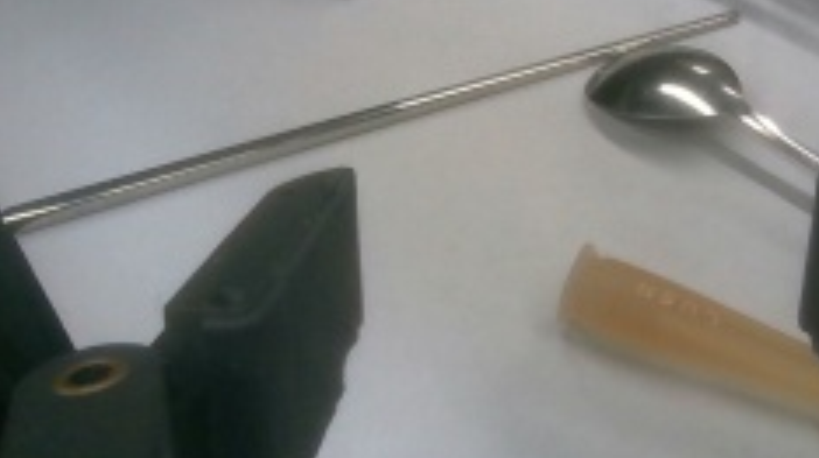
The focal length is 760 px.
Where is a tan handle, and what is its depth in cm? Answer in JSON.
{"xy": [624, 305], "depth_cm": 17.9}
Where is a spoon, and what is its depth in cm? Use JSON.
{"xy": [666, 85], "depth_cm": 22.9}
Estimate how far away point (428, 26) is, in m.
0.271
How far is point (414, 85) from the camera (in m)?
0.253
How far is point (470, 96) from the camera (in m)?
0.247
